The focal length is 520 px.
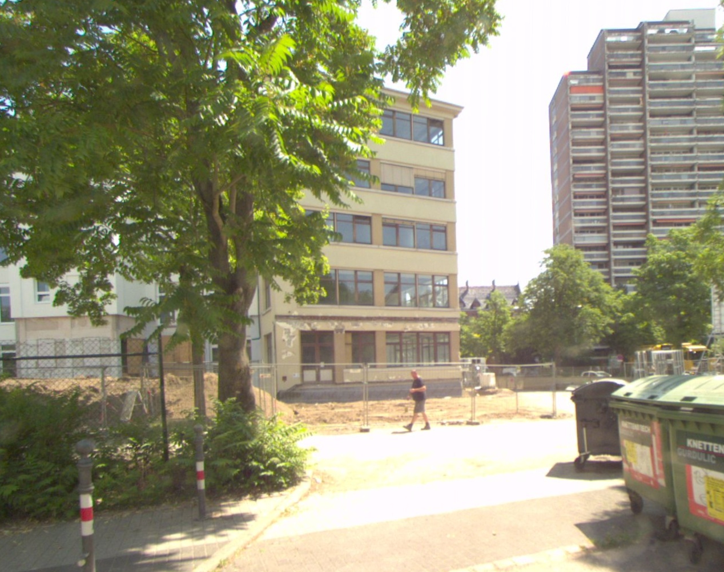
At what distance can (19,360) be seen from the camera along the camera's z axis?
3851 cm

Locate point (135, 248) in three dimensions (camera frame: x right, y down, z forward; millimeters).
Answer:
(-2278, -343, 6001)

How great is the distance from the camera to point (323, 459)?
10713 mm

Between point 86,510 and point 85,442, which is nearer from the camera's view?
point 86,510

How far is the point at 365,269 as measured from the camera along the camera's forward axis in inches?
1432

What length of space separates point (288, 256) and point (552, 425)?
39.6 ft

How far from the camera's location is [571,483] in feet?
23.6

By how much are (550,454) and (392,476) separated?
144 inches

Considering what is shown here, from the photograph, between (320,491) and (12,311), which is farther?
(12,311)

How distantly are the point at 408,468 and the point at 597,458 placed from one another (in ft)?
11.2

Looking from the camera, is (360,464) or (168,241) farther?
(360,464)

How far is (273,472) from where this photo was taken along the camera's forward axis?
6.64 m

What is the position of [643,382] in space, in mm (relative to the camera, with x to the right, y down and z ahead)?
(13415, 4419, 22527)

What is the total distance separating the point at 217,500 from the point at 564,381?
37.3 m

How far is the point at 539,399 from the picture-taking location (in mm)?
27924

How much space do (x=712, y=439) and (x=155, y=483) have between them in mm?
6163

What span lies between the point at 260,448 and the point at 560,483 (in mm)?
4480

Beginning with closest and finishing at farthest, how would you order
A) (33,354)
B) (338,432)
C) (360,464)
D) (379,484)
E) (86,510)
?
(86,510)
(379,484)
(360,464)
(338,432)
(33,354)

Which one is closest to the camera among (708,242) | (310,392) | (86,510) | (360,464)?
(86,510)

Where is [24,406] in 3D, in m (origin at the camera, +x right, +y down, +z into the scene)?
(-4.15, 1.57, 7.08)

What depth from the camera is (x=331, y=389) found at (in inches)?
1347

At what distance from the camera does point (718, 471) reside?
9.84 ft

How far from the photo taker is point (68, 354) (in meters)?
38.0
